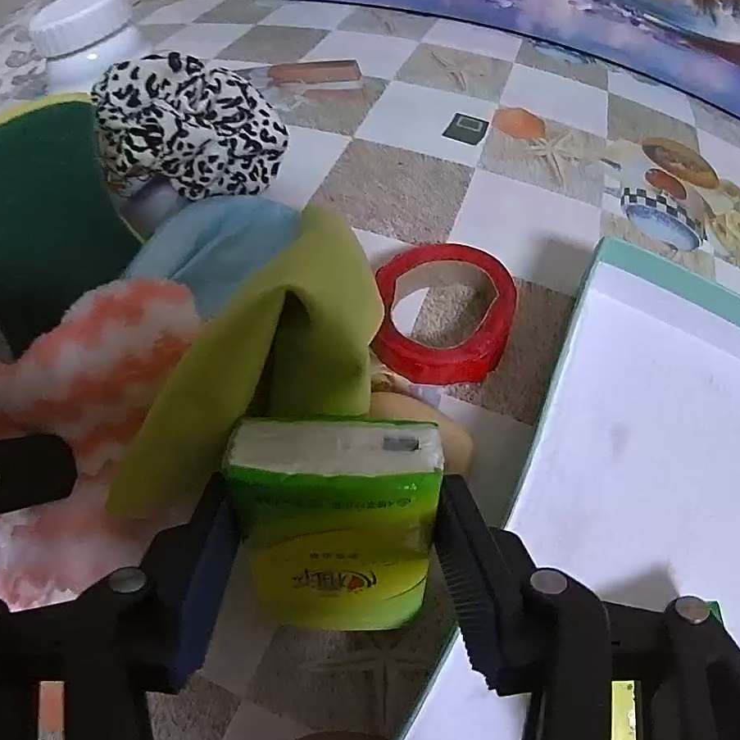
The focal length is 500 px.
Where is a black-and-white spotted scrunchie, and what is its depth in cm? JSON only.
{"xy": [192, 126], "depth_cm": 17.5}
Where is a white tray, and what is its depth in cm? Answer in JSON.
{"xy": [705, 444], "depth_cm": 15.1}
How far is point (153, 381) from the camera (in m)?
0.127
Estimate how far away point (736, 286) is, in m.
0.186
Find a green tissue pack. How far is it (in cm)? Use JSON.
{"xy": [336, 528], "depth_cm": 10.4}
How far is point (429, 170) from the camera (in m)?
0.230
